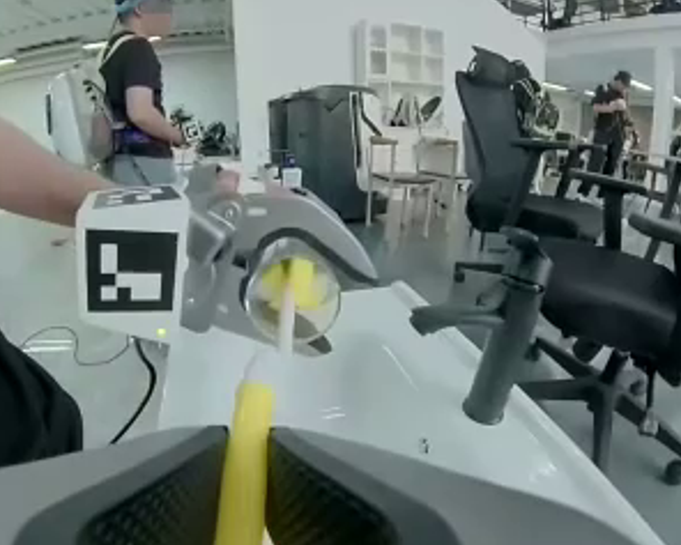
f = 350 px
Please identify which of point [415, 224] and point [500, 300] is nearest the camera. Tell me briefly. Of point [415, 224] and point [500, 300], the lower depth value goes to point [500, 300].
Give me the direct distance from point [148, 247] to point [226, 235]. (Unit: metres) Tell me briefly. Between point [148, 247] and point [226, 235], the distance is 0.04m.
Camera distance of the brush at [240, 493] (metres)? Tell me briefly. In this image, the depth of the brush at [240, 493] is roughly 0.09m.
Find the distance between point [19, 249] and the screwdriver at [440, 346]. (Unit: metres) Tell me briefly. I can't find the screwdriver in this picture.
